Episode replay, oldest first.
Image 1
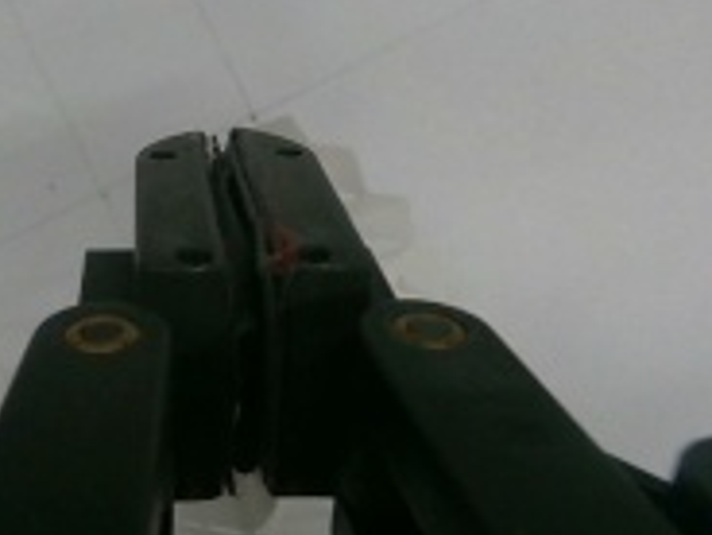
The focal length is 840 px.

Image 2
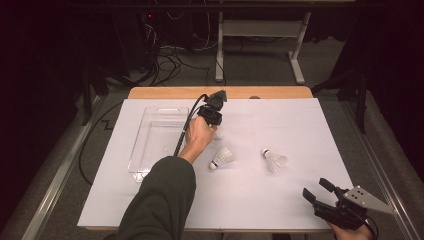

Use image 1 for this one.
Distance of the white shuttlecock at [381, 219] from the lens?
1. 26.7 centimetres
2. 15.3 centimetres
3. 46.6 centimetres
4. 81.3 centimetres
2.

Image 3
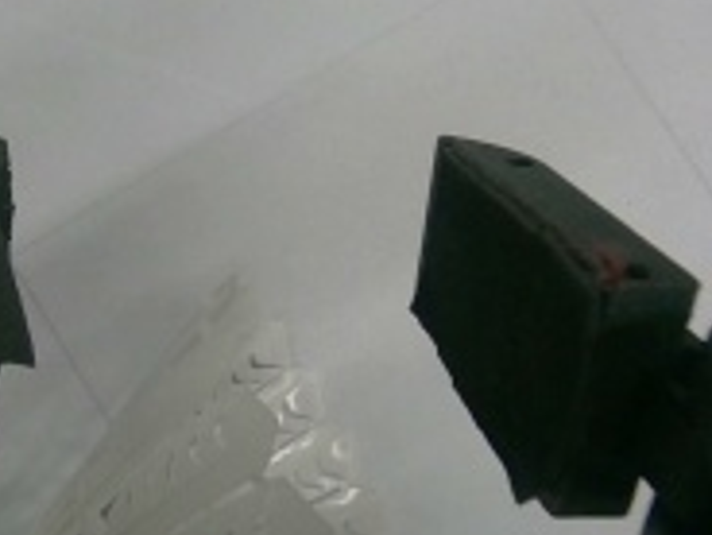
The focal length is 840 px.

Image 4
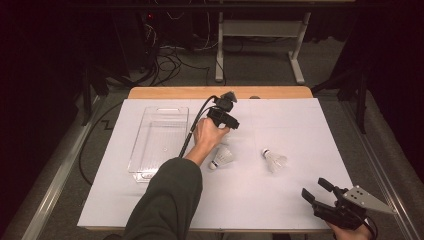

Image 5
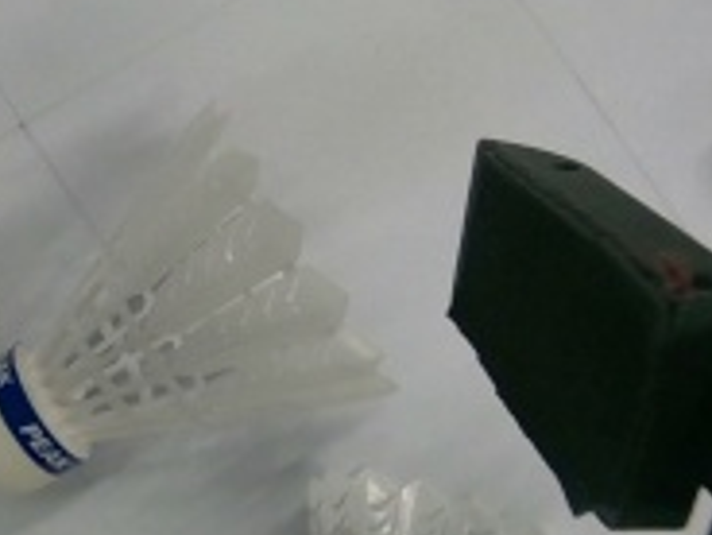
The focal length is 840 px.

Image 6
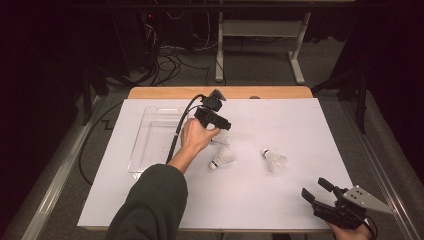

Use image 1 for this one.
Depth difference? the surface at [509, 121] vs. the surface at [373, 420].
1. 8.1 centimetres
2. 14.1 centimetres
1.

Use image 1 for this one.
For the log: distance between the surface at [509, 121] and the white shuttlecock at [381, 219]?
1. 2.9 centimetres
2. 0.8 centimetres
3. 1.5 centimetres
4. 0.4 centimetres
1.

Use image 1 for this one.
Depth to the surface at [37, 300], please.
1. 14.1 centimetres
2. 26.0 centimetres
1.

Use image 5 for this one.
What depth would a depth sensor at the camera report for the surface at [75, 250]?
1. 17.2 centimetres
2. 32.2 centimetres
1.

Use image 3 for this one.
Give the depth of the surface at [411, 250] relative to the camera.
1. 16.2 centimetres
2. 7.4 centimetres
1.

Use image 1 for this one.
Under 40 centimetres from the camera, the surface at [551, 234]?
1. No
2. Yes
2.

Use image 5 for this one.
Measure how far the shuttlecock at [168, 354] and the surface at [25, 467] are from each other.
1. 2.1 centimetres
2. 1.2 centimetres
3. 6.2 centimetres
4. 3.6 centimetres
4.

